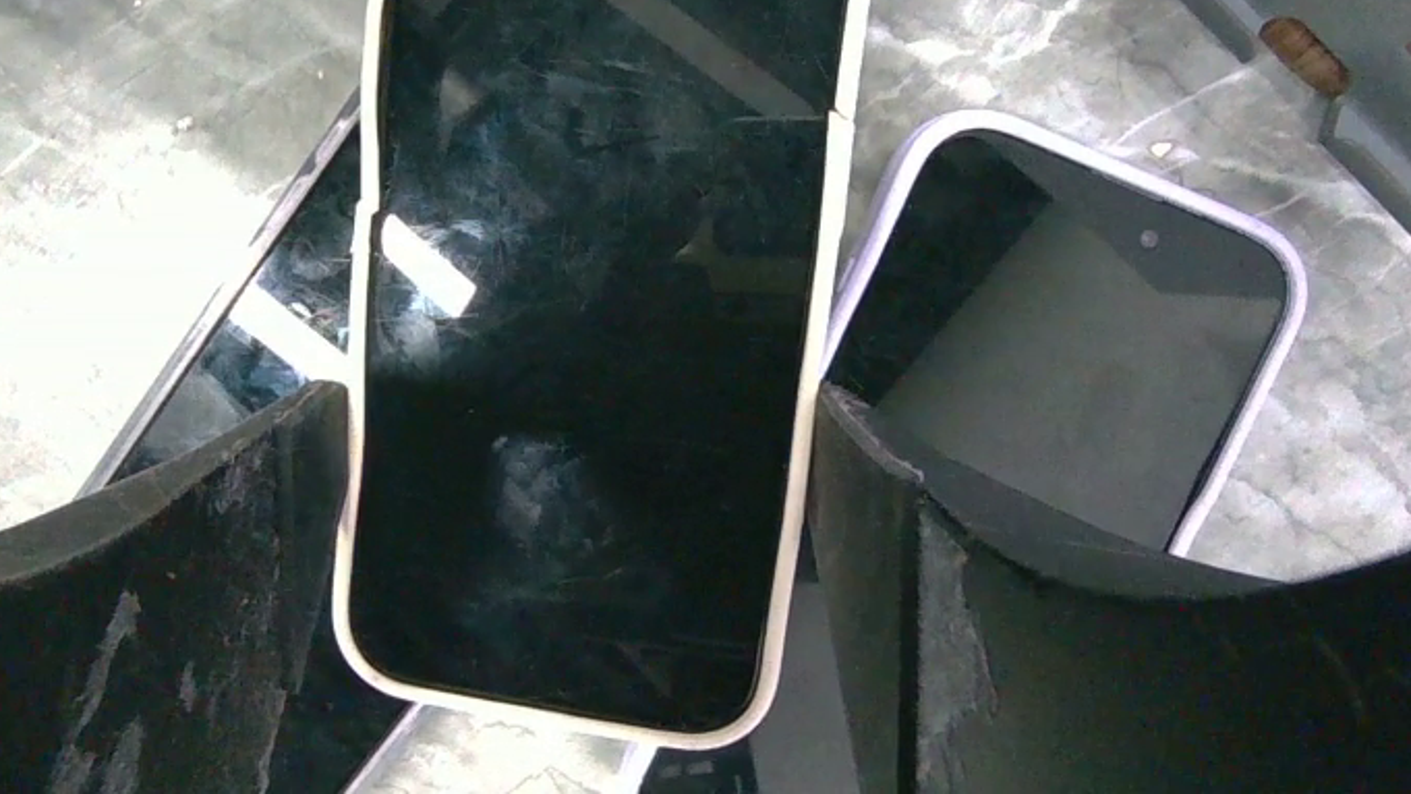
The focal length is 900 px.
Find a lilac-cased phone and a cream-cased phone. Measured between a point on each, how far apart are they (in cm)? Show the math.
Lilac-cased phone: pixel (1068, 338), depth ≈ 15.6 cm
Cream-cased phone: pixel (601, 258), depth ≈ 13.9 cm
Offset in the image plane ≈ 8.2 cm
Depth offset = 15.6 − 13.9 = 1.7 cm
Distance = √(offset in the image plane² + depth offset²) = √(8.2² + 1.7²) = 8.4 cm
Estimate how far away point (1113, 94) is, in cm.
16.2
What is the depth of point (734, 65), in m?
0.133
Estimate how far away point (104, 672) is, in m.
0.075
